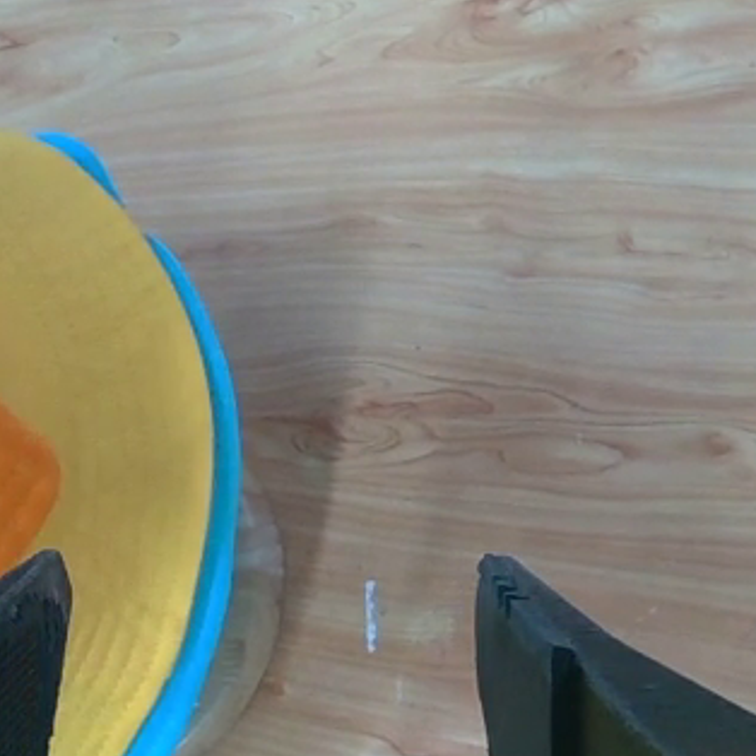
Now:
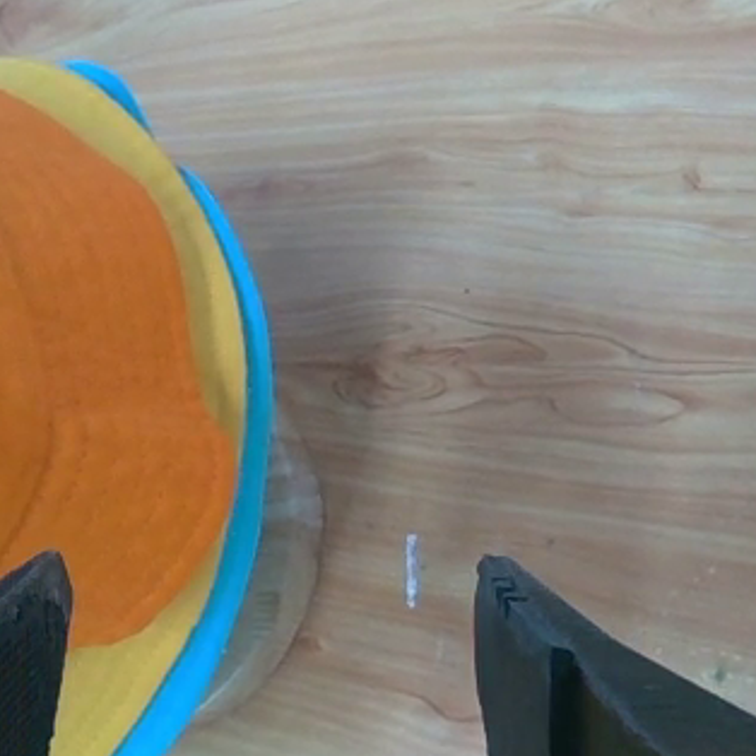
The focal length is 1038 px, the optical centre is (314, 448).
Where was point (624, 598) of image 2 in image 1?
hidden
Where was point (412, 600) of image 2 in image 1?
[372, 644]
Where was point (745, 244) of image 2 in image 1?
[675, 303]
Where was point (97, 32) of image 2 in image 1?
[57, 96]
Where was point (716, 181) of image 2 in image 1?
[647, 244]
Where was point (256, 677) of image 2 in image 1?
[223, 723]
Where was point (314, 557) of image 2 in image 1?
[277, 605]
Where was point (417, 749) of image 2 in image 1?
out of view
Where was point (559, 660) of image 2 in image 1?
on the gripper
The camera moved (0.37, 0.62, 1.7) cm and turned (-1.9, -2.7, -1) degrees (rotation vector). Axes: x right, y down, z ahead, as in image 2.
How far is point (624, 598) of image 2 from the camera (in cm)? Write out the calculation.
Same point in image 1: hidden, so can't triangulate
Depth by eye ≈ 33.2 cm
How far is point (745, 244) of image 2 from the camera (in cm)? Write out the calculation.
Same point in image 1: (675, 303)
Lens distortion: small
Corrected for the turn = (675, 303) rotated by (1.9, 2.7, 1) degrees = (736, 272)
Shift in y = 272 − 244 = 28 px
Pixels from centre = 272 − 448 = -176 px
Depth = (focal length × move down − pixels from centre × move ahead) / shift = (1038 × 0.62 − (-176) × 1.7) / 28 = (643.56 − (-299.2)) / 28 = 942.76 / 28 = 33.7 cm
